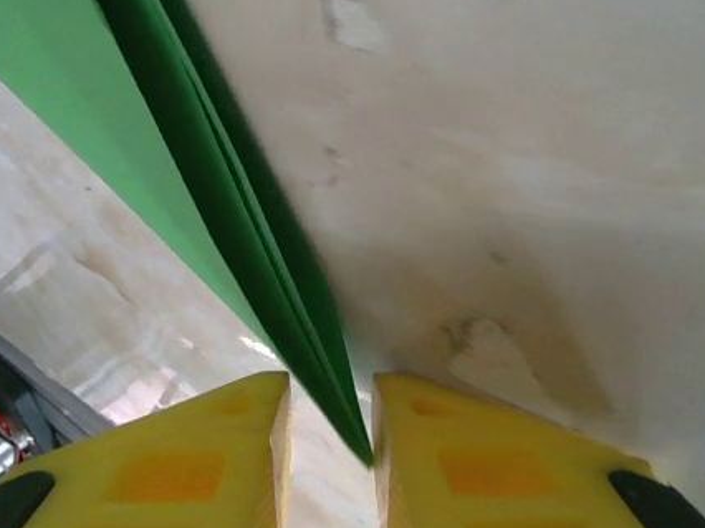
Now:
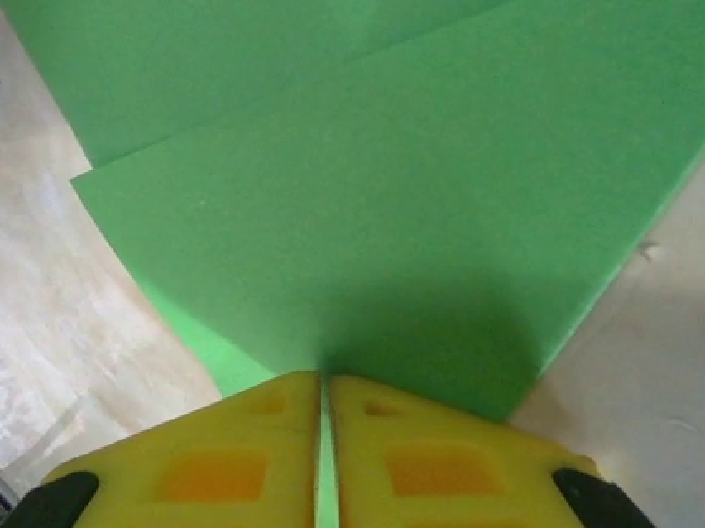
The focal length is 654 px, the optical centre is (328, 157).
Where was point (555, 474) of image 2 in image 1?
on the gripper
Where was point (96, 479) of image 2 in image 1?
on the gripper
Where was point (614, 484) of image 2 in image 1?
on the gripper
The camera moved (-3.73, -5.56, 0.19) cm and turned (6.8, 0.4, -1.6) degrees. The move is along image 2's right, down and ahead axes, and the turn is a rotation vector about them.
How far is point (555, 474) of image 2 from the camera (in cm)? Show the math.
Same point in image 1: it moves with the camera, so can't triangulate
Estimated depth ≈ 6.3 cm
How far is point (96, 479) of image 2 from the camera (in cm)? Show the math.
Same point in image 1: it moves with the camera, so can't triangulate
Estimated depth ≈ 6.3 cm
